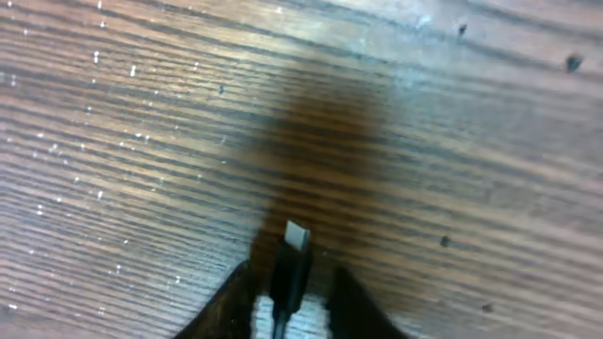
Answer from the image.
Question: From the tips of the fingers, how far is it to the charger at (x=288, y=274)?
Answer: 0.4 centimeters

